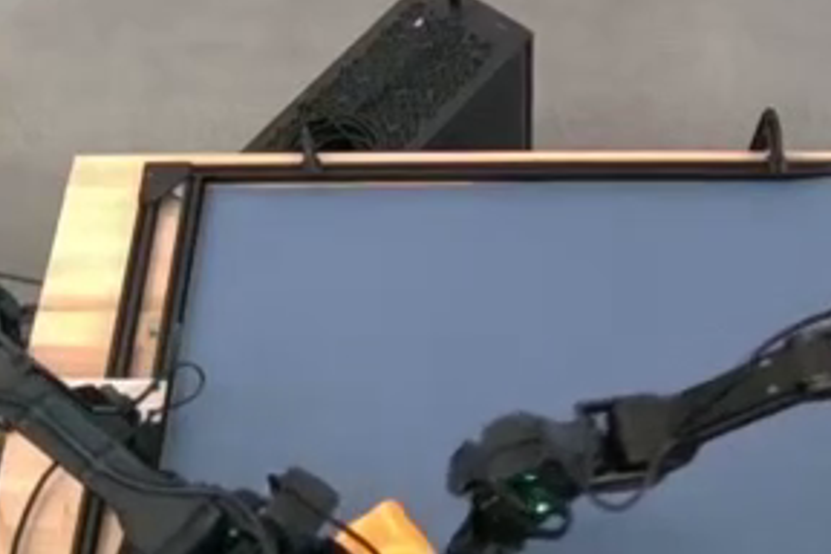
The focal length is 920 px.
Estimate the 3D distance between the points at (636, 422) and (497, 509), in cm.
16.0
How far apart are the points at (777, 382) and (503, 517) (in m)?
0.303
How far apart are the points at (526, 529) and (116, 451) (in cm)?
37.8
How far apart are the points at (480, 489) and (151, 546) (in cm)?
27.9
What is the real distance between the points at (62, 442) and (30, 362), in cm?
6.5
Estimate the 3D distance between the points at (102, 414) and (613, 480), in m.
0.496
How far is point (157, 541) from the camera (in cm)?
71.5
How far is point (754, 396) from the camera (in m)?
0.737
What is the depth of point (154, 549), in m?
0.714
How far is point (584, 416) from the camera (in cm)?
83.1
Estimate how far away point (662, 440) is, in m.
0.792
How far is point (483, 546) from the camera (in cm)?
83.9
